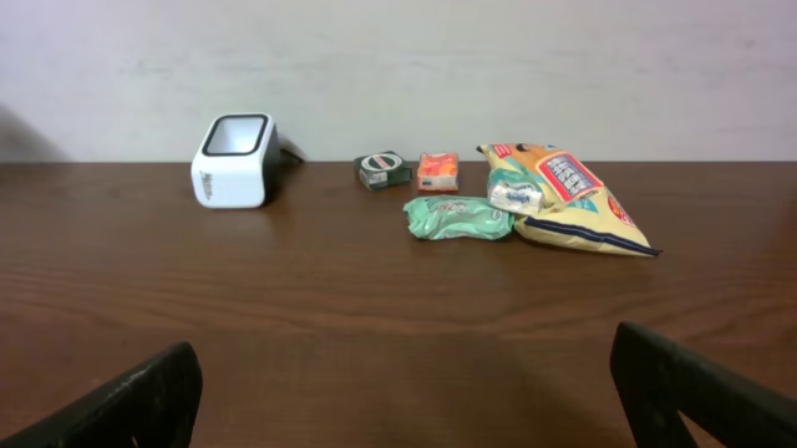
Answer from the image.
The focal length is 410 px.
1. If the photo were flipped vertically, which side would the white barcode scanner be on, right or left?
left
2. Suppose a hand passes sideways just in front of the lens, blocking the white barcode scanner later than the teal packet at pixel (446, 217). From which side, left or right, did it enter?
right
